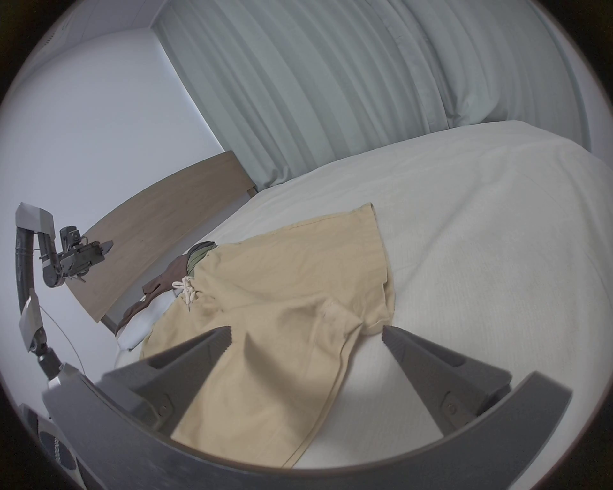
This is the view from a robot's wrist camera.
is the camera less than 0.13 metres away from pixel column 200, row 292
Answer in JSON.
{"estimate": false}
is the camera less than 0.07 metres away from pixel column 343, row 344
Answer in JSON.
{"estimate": false}
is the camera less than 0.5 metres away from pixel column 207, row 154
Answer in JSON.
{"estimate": false}
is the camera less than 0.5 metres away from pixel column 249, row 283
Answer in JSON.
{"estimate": true}
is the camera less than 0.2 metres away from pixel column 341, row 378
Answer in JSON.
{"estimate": true}
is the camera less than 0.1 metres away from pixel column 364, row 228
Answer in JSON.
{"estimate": false}
